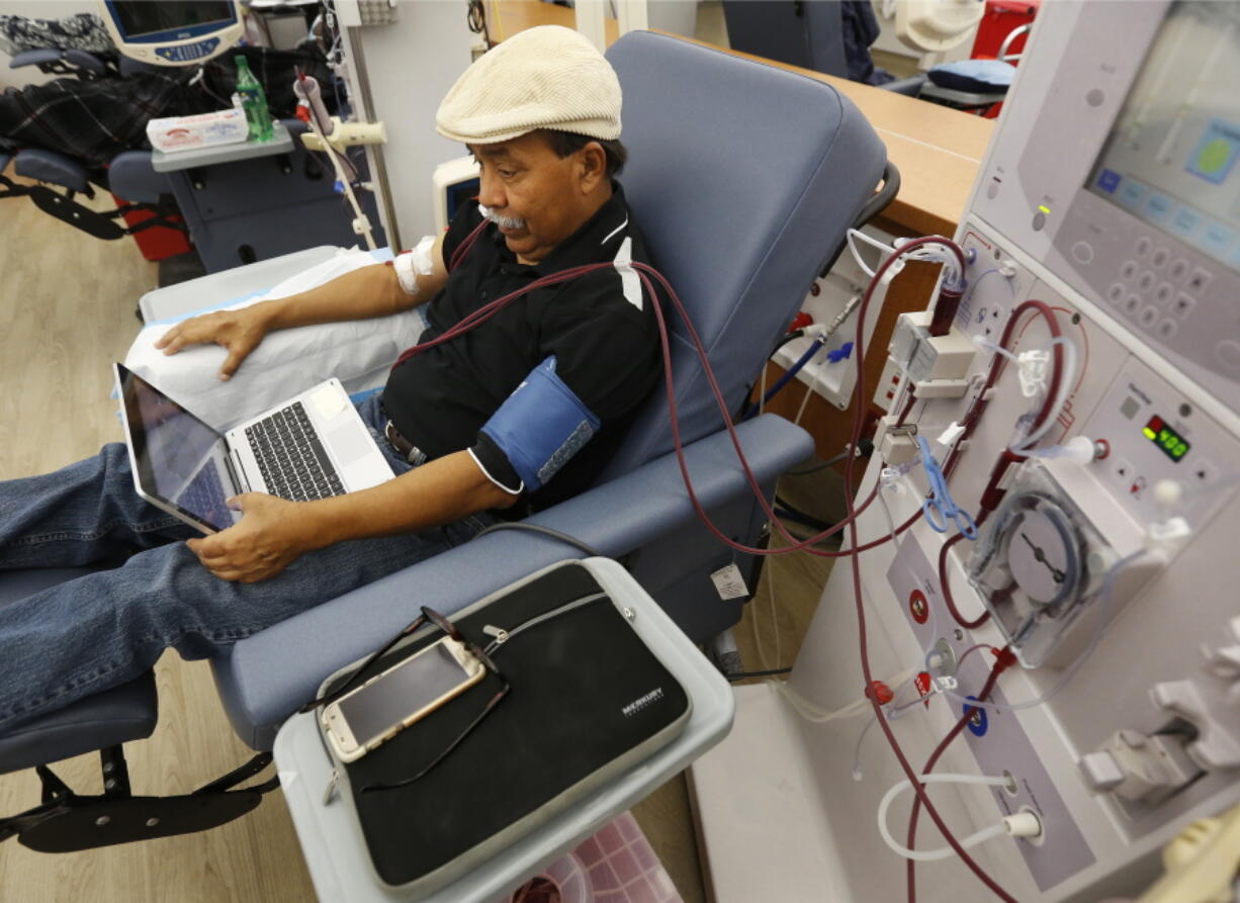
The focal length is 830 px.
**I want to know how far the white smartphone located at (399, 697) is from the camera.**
about 710 millimetres

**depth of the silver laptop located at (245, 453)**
about 1128 millimetres

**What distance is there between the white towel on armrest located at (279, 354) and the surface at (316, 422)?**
about 137 millimetres

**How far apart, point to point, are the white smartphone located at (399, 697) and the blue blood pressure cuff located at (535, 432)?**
about 331 millimetres

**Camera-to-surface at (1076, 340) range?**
about 627 millimetres

